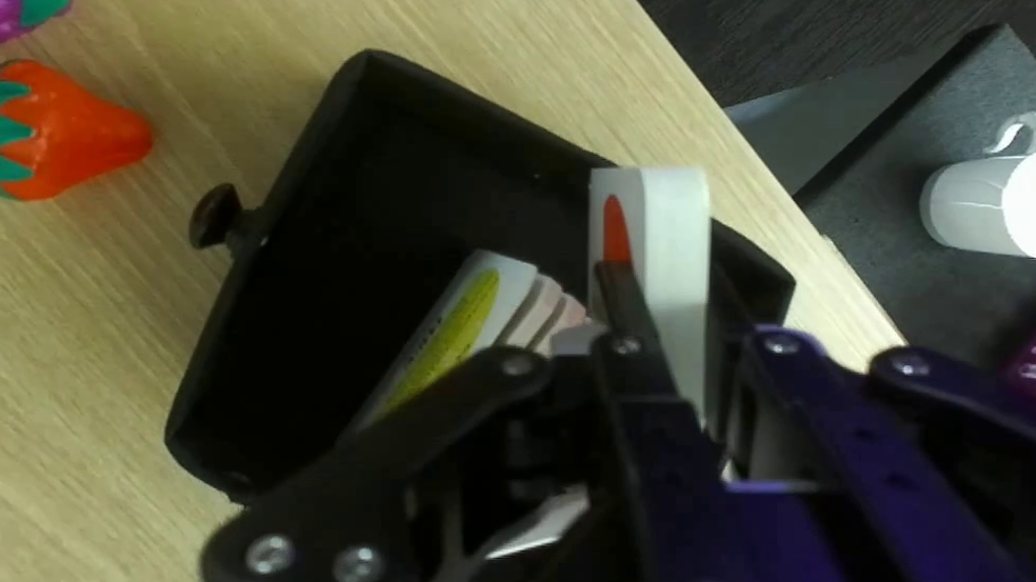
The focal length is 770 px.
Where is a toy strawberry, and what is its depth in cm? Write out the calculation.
Position in the image: (66, 134)
Opposite edges: (49, 199), (75, 81)
Size in the image = sqrt((75 - 49)^2 + (199 - 81)^2) = 121 px
Real size ≈ 4.0 cm
Depth = focal length * real size / size in the image = 770 * 4.0 / 121 = 25.5 cm
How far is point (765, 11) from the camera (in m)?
1.22
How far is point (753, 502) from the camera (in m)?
0.09
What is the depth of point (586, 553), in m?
0.09
